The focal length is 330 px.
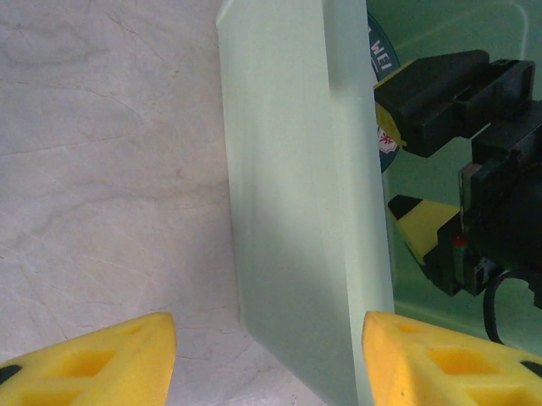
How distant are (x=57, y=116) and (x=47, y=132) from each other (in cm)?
1.4

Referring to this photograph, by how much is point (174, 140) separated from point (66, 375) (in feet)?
0.762

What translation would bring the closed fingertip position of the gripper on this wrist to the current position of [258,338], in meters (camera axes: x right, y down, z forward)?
(-0.007, 0.073, 0.174)

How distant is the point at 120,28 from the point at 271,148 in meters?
0.168

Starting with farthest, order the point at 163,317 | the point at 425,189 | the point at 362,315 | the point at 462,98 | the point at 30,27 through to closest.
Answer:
the point at 425,189 → the point at 30,27 → the point at 462,98 → the point at 362,315 → the point at 163,317

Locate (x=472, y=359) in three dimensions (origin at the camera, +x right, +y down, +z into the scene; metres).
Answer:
(0.043, 0.032, 0.068)

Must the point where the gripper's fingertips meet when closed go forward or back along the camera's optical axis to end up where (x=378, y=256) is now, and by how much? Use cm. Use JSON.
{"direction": "forward", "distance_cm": 3.0}

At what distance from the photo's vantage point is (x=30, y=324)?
22.3cm

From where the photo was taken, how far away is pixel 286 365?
0.223 m

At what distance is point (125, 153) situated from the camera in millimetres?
259

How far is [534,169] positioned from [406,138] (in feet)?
0.198

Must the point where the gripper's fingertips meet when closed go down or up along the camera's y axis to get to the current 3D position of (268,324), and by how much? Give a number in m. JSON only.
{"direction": "down", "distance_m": 0.052}

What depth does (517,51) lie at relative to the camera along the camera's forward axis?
0.277m

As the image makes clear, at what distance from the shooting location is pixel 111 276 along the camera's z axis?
9.81 inches

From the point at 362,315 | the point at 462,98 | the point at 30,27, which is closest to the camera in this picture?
the point at 362,315

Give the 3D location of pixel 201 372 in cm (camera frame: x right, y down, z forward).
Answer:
(-5.5, 14.2, 27.7)

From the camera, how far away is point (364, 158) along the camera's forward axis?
0.403 ft

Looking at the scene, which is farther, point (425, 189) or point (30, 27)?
point (425, 189)

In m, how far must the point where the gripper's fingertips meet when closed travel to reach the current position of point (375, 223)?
0.057

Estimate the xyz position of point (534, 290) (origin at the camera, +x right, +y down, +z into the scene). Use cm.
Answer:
(13.2, 4.3, 16.2)

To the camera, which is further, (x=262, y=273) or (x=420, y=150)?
(x=262, y=273)

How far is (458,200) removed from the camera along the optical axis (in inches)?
12.92

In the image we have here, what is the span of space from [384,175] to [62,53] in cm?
33.8

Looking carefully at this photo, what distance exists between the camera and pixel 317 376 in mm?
182

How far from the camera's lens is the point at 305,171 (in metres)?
0.172

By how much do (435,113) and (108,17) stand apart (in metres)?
0.251

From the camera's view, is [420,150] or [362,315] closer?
[362,315]
